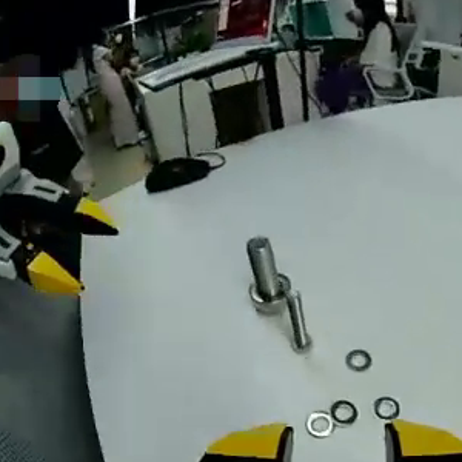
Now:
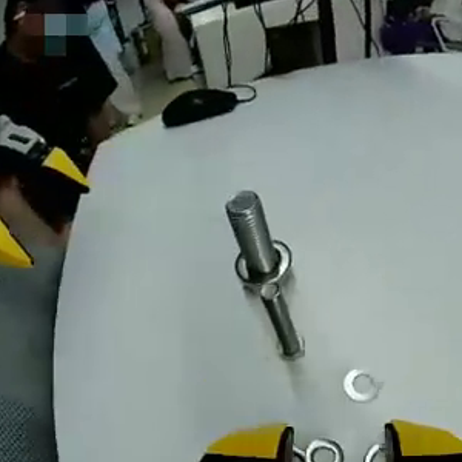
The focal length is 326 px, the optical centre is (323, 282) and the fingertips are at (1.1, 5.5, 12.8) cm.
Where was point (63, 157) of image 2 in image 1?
[93, 205]
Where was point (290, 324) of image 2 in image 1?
[303, 320]
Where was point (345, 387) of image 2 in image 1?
[347, 364]
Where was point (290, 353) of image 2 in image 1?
[302, 346]
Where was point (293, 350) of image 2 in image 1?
[304, 344]
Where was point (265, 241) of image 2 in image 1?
[272, 272]
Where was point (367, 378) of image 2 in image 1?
[365, 355]
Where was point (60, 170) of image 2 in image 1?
[93, 216]
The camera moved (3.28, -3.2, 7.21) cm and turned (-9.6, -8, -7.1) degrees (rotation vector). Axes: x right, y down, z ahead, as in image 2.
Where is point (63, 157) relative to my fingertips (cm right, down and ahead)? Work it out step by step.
Match in image 1: (93, 205)
Lens distortion: too large to triangulate
Estimated depth ~ 17.1 cm
Right of the camera ~ -19.4 cm
Down from the camera ~ -9.3 cm
From the fingertips = (right, down, depth) - fingertips = (-19.4, -9.3, 17.1) - (1.1, 5.5, 12.8) = (-20.5, -14.8, 4.3) cm
Between the fingers? no
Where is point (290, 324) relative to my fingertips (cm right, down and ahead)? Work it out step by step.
Match in image 1: (303, 320)
Lens distortion: small
With the camera's turn undone = (303, 320) rotated by (9.6, 8, 7.1) degrees = (347, 265)
Parallax in y = 265 - 324 = -59 px
Pixels from centre = 265 - 282 = -17 px
Depth = (focal length * move down - pixels from centre * move ahead) / parallax = (326 * (-3.2) - (-17) * 7.21) / (-59) = (-1043.2 - (-122.57)) / (-59) = -920.63 / (-59) = 15.6 cm
Right of the camera = (x - centre x) * depth / focal length = (290 - 323) * 15.6 / 326 = -1.6 cm
Down from the camera = (y - centre y) * depth / focal length = (324 - 282) * 15.6 / 326 = 2.0 cm
From the fingertips = (right, down, depth) - fingertips = (-1.6, 2.0, 15.6) - (1.1, 5.5, 12.8) = (-2.7, -3.5, 2.8) cm
Between the fingers? no
